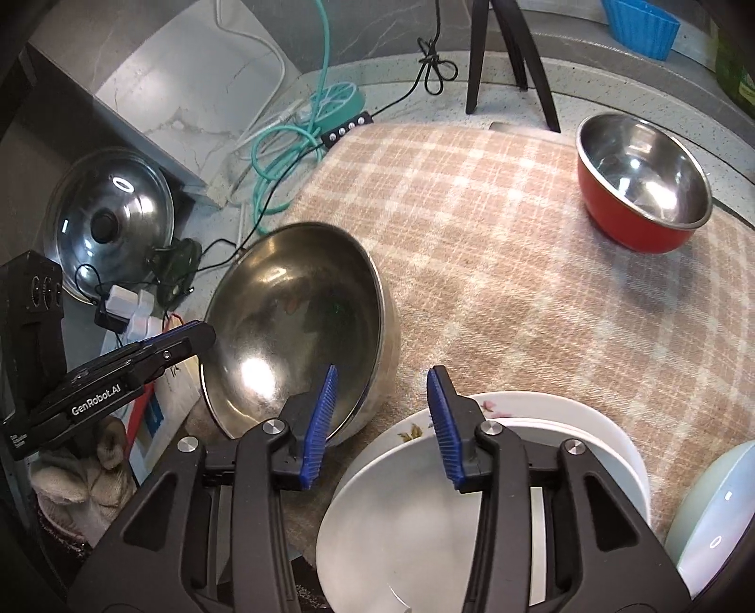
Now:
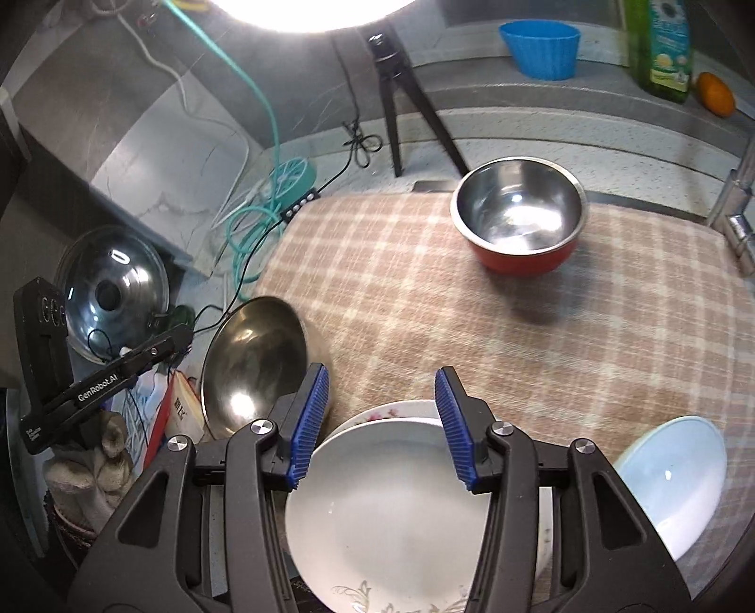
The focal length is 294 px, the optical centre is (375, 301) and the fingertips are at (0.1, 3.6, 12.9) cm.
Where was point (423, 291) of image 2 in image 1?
[520, 245]
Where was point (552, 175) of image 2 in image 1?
[674, 150]
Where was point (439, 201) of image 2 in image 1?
[531, 144]
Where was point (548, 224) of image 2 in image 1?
[662, 201]
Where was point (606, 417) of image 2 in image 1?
[695, 427]
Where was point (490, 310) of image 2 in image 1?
[600, 283]
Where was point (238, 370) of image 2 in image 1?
[255, 324]
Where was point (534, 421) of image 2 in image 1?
[634, 425]
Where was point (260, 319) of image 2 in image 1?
[292, 257]
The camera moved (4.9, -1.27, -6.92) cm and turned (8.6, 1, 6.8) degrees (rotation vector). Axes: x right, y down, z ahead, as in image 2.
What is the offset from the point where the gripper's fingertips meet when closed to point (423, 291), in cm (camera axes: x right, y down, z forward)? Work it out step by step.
In image 1: (520, 245)
Lens distortion: too large to triangulate
Depth by eye ≈ 25.1 cm
Right of the camera = (x - centre x) · depth / focal length = (423 - 375) · 25.1 / 294 = 4.1 cm
Down from the camera = (y - centre y) · depth / focal length = (291 - 301) · 25.1 / 294 = -0.9 cm
Offset = (right, down, depth) - fingertips = (4.1, -0.9, 25.1) - (0.1, 3.6, 12.9) = (4.0, -4.5, 12.2) cm
Between the fingers? no
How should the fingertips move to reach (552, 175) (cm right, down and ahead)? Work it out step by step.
In image 1: (674, 150)
Lens distortion: too large to triangulate
Depth by eye ≈ 18.6 cm
Right of the camera ≈ 14.0 cm
Down from the camera ≈ -10.0 cm
Offset = (right, down, depth) - fingertips = (14.0, -10.0, 18.6) - (0.1, 3.6, 12.9) = (13.9, -13.6, 5.7) cm
Between the fingers? no
